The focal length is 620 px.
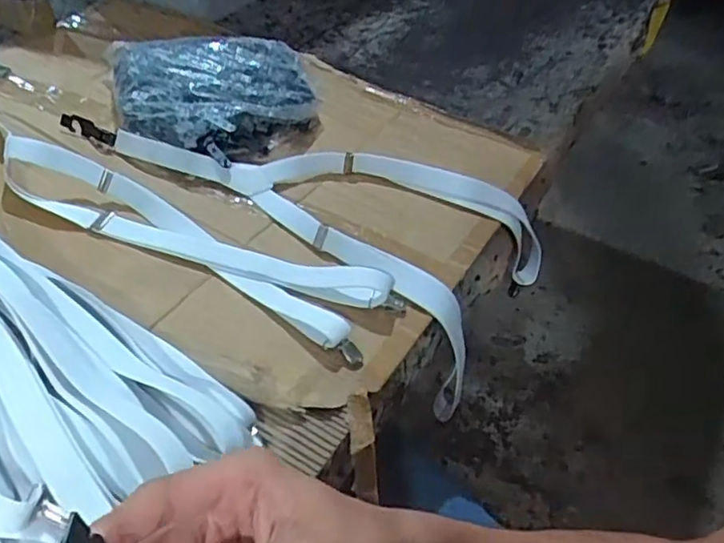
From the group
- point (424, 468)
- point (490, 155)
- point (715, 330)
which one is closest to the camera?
point (490, 155)

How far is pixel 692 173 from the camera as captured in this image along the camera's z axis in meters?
2.346

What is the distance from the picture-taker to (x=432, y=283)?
61.7cm

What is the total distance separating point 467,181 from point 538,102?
1.056 feet

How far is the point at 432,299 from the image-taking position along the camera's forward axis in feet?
2.001

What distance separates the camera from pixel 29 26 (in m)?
0.913

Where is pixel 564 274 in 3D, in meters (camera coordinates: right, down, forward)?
(0.578, 0.008, 1.809)

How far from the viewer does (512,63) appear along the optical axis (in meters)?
1.094

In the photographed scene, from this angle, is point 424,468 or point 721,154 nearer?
point 424,468

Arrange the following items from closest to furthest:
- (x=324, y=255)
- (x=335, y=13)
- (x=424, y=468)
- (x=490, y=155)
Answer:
1. (x=324, y=255)
2. (x=490, y=155)
3. (x=335, y=13)
4. (x=424, y=468)

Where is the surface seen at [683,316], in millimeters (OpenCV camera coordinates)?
(908, 128, 1797)

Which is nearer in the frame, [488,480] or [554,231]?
[488,480]

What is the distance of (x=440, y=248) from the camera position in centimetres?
66.6

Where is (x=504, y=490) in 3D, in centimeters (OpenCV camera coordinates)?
(30.2, 46.6, 133.9)

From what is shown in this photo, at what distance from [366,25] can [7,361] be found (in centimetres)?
83.8

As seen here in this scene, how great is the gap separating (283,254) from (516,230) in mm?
283

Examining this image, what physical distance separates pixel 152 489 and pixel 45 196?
0.523 m

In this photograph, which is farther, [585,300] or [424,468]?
[585,300]

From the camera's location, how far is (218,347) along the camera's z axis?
54.8cm

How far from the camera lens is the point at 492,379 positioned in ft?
5.085

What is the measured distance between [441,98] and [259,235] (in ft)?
1.307

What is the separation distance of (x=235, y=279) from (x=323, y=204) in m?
0.150

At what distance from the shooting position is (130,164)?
70.7 centimetres
